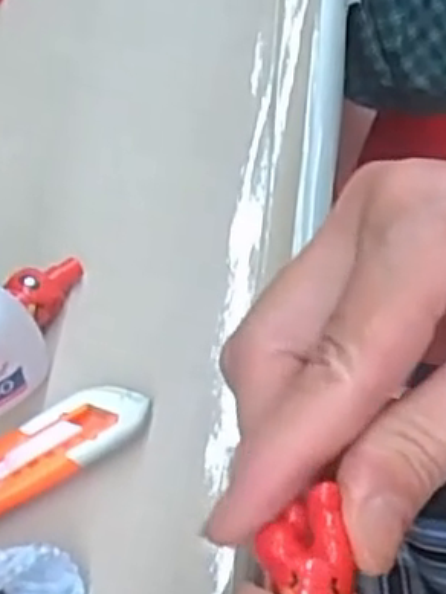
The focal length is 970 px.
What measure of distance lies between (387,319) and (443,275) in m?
0.014

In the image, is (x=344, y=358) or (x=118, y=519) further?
(x=118, y=519)

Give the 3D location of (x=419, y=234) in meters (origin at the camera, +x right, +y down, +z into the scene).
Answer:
(0.039, -0.013, 0.195)

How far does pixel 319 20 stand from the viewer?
33.2 centimetres

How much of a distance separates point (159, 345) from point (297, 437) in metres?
0.092

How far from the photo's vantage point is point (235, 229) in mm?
298

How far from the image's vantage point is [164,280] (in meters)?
0.289

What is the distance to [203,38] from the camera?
32.8cm

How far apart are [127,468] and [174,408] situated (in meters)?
0.021

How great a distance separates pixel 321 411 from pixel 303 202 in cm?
12.1

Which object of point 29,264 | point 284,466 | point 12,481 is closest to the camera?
point 284,466

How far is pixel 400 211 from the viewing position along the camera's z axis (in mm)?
197

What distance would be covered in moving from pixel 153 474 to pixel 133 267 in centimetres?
6.3

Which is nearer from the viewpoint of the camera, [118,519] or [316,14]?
[118,519]

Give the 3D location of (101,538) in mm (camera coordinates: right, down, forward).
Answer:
(-32, 63, 256)

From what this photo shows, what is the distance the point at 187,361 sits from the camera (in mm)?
276

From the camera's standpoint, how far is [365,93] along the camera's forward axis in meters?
0.590

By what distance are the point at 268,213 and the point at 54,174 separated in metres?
0.069

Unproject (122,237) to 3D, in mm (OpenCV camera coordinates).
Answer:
(-31, -18, 294)

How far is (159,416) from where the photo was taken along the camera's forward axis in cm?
27.0

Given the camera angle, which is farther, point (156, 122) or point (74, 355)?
point (156, 122)

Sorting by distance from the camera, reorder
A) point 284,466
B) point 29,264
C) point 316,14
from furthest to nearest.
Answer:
point 316,14 → point 29,264 → point 284,466

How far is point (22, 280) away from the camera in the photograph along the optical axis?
0.274 m
